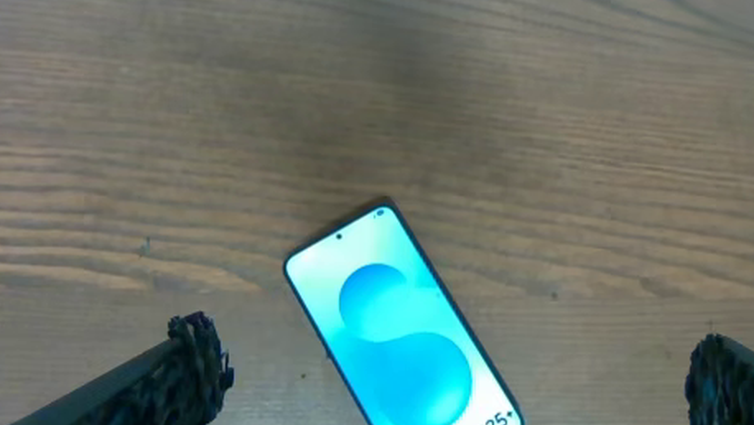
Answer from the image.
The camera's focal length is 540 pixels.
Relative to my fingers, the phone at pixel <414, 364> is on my left.
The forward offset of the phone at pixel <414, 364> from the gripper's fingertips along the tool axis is 158 mm.
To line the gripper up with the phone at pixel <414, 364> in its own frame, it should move 24 mm left and 160 mm down.
